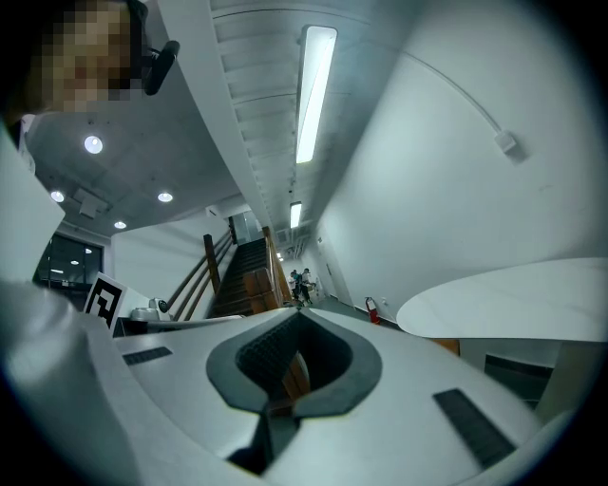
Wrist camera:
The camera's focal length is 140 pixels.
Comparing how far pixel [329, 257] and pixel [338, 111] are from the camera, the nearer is pixel [338, 111].
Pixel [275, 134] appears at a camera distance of 4.4 feet.
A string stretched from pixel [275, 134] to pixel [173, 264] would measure 7.6 feet.
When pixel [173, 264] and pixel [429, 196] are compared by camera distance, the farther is pixel [173, 264].
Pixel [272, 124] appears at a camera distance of 3.9 feet.
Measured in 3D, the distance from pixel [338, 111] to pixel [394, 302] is 7.6 feet.
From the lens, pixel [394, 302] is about 4.9 feet away.
